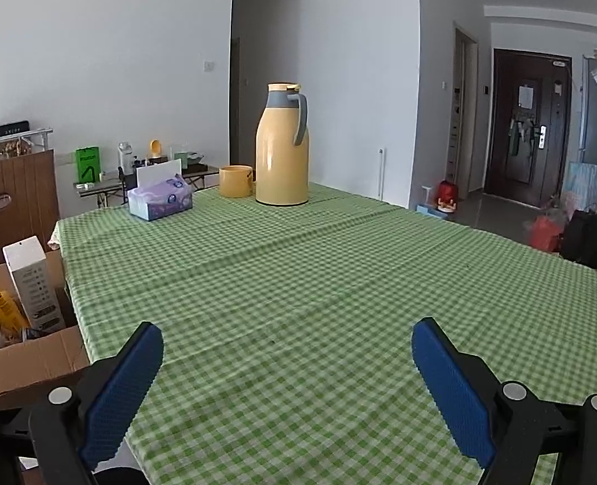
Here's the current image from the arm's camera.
Q1. Where in the image can you see the lilac tissue box? (Use 'missing' if it's out of view.)
A1. 160,196

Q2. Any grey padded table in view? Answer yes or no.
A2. no

Q3. Find the green-and-white checked tablecloth and give the pixel. (Use 'missing' if it's out of view.)
A3. 346,282

